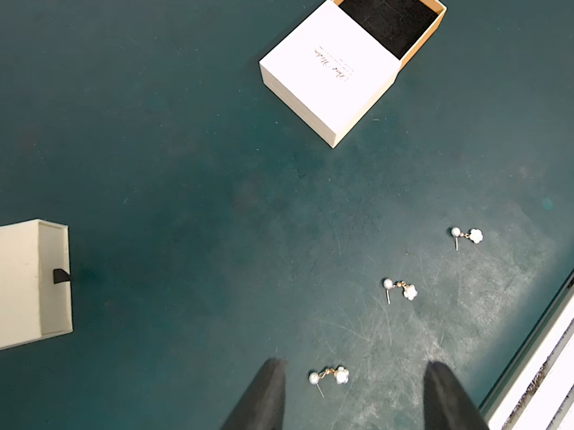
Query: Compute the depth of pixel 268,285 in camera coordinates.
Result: 0.321 m
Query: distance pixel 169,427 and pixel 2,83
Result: 0.308 m
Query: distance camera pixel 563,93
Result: 0.330 m
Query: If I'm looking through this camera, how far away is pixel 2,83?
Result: 0.365 m
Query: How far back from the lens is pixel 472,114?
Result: 0.333 m
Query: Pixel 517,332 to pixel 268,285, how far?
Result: 0.219 m
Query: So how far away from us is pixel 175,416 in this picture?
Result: 0.311 m
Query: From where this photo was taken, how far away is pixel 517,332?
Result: 0.299 m
